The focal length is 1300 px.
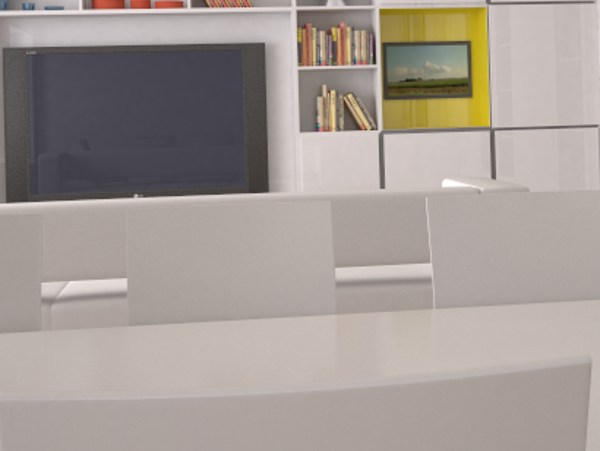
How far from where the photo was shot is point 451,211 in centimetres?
312

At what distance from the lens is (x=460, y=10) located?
8688 mm

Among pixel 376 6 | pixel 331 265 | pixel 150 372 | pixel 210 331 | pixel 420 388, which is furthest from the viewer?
pixel 376 6

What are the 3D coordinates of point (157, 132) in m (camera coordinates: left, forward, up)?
(0.92, 8.54, 0.61)

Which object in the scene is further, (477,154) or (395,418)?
(477,154)

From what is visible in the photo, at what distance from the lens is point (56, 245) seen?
179 inches

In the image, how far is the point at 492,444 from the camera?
107cm

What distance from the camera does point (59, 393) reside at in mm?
1037

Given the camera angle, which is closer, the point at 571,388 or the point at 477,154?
the point at 571,388

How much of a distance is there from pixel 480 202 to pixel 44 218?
1.90 m

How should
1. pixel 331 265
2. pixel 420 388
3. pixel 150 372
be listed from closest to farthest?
pixel 420 388 < pixel 150 372 < pixel 331 265

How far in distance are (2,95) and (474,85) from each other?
10.2ft

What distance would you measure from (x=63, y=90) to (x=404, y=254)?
14.4ft

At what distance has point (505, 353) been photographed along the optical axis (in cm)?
219

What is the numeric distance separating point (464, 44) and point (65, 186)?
2.79 meters

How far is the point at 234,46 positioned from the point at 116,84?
2.61 feet

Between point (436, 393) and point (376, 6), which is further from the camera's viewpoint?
point (376, 6)

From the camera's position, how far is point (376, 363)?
216 cm

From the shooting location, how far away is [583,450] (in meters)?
1.11

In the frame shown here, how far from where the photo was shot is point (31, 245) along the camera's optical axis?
304cm

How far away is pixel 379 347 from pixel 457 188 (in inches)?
95.4

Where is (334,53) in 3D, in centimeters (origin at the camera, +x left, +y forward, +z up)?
(-22, 842, 112)

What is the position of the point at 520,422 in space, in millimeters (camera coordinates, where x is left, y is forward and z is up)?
(-181, 1071, -161)
